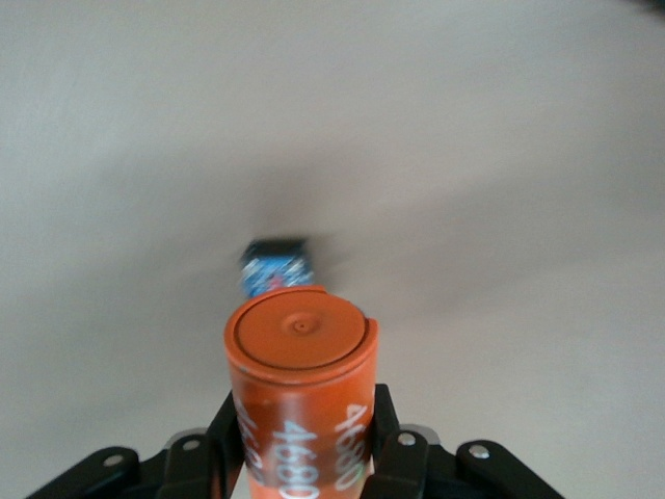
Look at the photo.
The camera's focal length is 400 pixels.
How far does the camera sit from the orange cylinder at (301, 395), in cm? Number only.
10.1
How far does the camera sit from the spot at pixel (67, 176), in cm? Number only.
21.6
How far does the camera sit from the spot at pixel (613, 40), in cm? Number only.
19.2
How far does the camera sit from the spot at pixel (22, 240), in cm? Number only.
23.1
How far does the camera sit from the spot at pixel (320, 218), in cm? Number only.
22.8
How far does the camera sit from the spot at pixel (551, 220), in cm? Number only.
23.0
